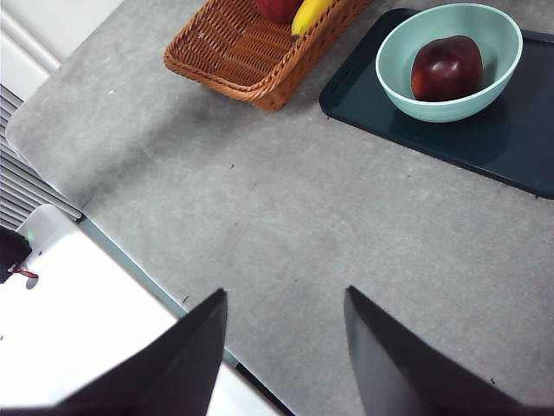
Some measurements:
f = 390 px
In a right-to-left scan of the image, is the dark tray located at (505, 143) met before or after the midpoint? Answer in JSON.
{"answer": "before"}
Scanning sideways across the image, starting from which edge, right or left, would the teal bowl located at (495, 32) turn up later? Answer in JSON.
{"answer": "left"}
